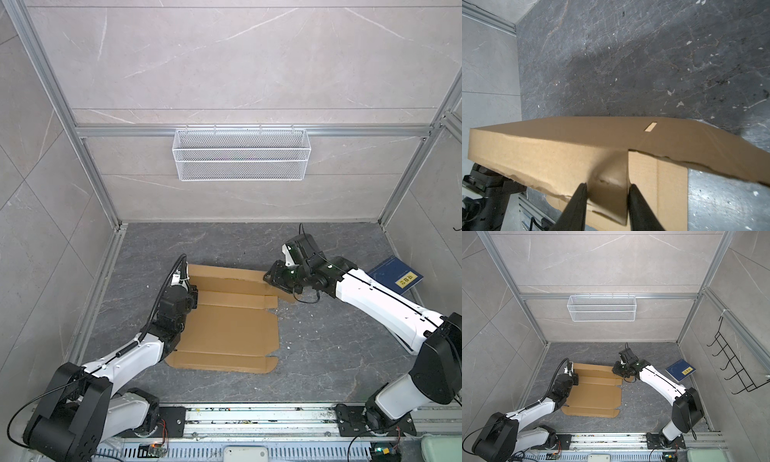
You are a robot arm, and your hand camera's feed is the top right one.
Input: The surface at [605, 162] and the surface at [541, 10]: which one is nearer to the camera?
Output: the surface at [605, 162]
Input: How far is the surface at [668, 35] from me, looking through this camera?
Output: 22.5 centimeters
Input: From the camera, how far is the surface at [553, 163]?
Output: 10.3 centimeters
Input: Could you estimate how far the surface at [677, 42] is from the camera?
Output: 21.9 centimeters
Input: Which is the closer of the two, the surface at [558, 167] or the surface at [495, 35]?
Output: the surface at [558, 167]
